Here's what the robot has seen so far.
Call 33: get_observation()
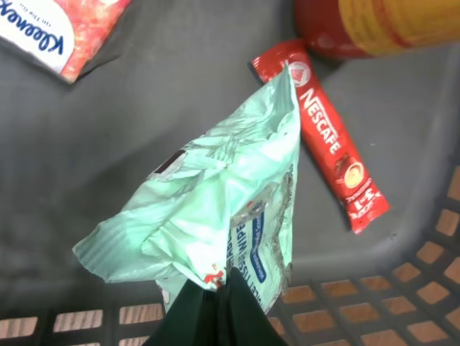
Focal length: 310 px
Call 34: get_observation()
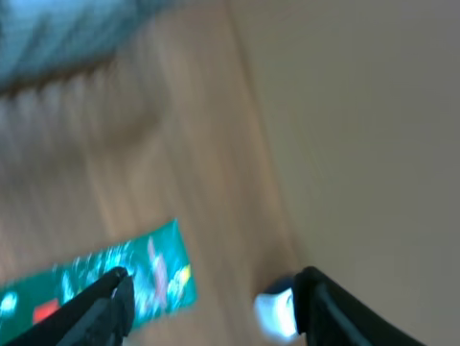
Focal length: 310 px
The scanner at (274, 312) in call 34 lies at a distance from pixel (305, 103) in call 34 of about 41 centimetres.
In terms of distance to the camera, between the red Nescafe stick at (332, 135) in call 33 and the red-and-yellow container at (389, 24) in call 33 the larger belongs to the red Nescafe stick.
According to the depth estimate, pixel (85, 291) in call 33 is 19 centimetres from the camera.
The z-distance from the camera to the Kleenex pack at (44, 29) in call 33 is 14 centimetres.
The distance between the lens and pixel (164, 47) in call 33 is 17 centimetres.
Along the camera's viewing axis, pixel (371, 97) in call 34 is 52 centimetres out.
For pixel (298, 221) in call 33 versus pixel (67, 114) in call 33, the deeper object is pixel (298, 221) in call 33.
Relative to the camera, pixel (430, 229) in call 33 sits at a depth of 26 centimetres.
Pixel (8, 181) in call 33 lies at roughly 17 centimetres from the camera.
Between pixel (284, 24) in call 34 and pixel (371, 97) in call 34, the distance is 22 centimetres.
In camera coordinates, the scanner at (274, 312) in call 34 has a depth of 60 centimetres.
